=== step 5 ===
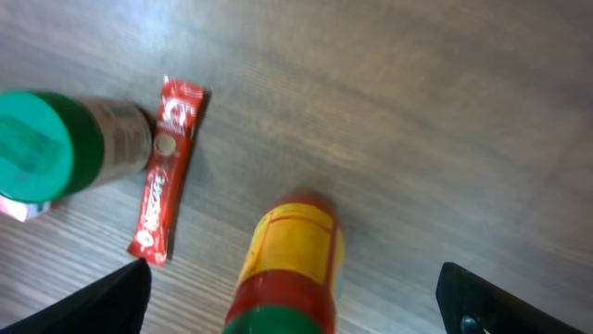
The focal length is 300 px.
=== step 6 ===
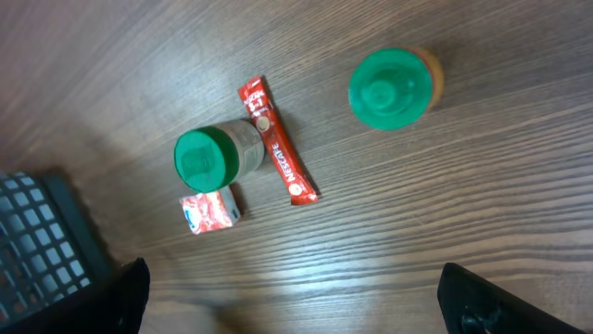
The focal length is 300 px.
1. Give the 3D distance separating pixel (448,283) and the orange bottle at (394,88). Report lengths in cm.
8.8 cm.
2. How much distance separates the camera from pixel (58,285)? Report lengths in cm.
48.5 cm.
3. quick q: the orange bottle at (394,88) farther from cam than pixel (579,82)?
No.
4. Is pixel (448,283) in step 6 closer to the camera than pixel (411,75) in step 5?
Yes.
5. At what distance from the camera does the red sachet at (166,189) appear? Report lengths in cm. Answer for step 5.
24.2 cm.
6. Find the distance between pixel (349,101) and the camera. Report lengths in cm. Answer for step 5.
22.7 cm.
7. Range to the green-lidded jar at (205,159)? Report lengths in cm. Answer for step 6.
29.6 cm.
